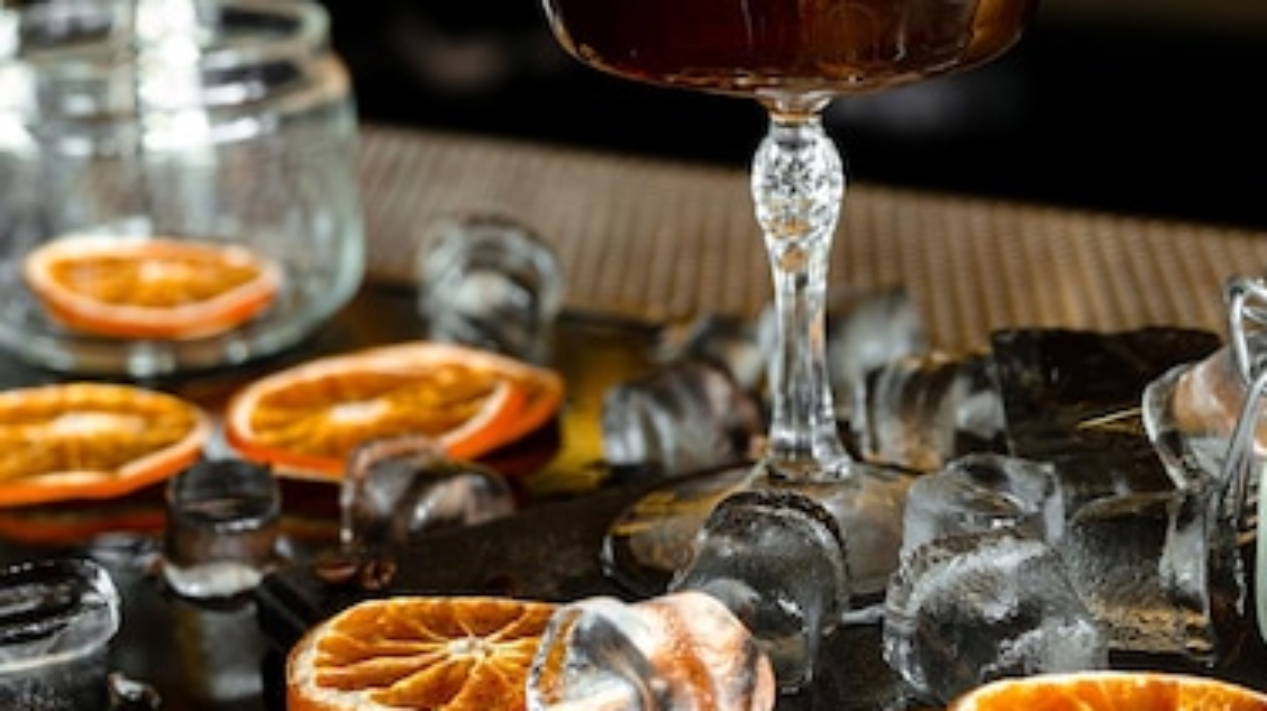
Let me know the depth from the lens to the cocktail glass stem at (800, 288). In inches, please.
28.2 in
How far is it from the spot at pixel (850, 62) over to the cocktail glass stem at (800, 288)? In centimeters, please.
4.6 cm
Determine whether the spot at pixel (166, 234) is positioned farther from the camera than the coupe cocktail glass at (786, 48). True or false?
True
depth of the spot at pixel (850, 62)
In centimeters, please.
69.4 cm
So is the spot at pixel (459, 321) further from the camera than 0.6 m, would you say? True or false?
True
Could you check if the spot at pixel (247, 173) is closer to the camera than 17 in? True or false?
False
